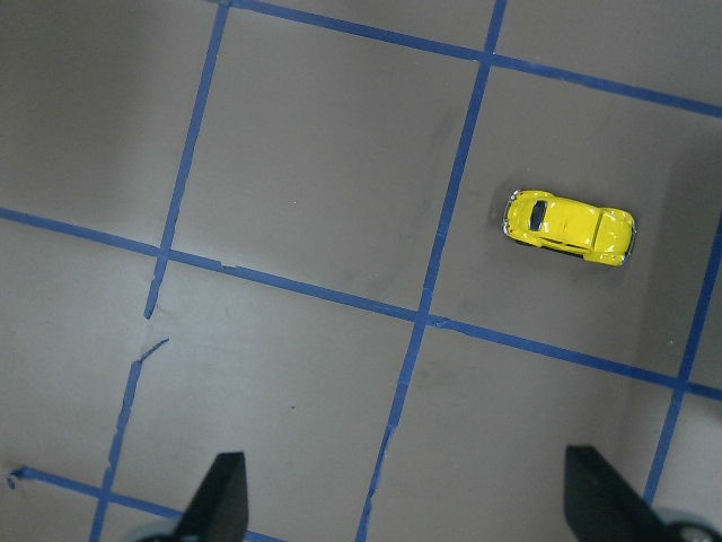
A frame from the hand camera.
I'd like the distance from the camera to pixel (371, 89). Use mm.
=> Its depth is about 473 millimetres.
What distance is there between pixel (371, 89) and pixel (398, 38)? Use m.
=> Somewhere around 0.051 metres.
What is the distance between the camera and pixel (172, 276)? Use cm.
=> About 48.9 centimetres from the camera.
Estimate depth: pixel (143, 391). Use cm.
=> It's 49.5 centimetres away.
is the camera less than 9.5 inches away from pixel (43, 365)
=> No
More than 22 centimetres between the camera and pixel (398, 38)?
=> Yes
